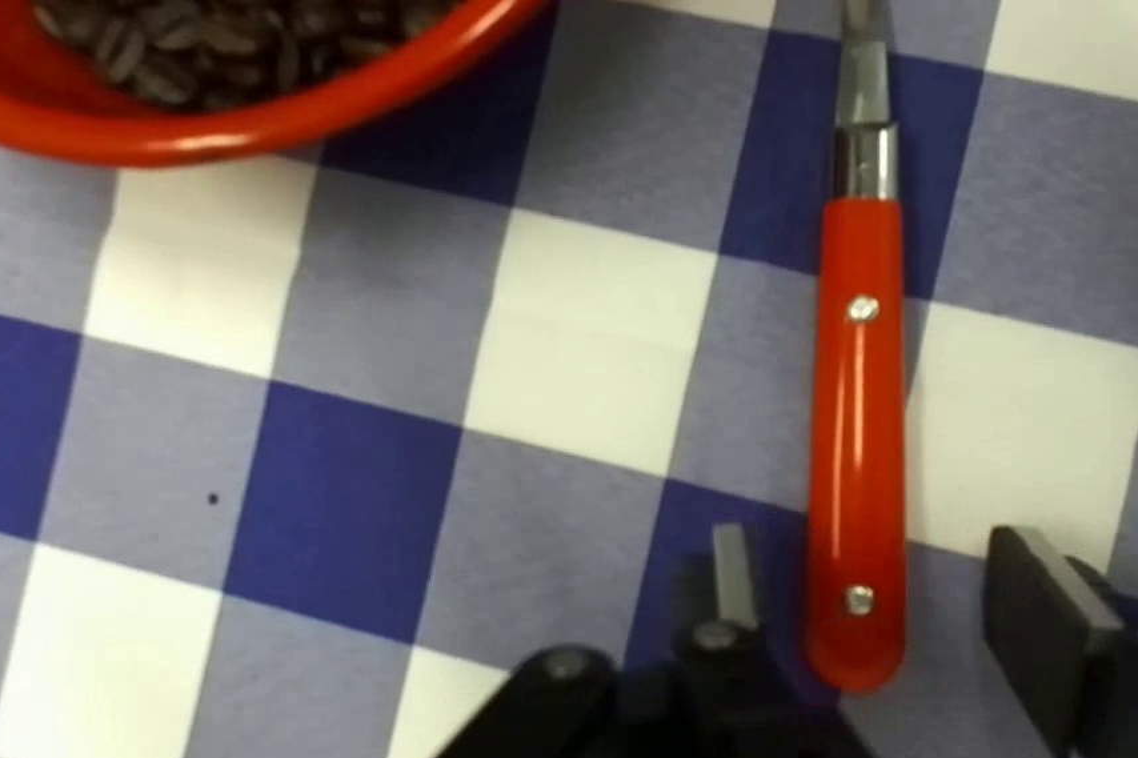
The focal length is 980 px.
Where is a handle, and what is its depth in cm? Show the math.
Location: (854, 564)
Edges: (853, 690), (866, 200)
Size in pixels = √((866 - 853)² + (690 - 200)²) = 490 px
True size ≈ 8.6 cm
Distance = focal length × true size / size in pixels = 980 × 8.6 / 490 = 17.2 cm
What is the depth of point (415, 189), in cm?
18.9
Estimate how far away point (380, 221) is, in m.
0.19
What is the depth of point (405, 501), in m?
0.19
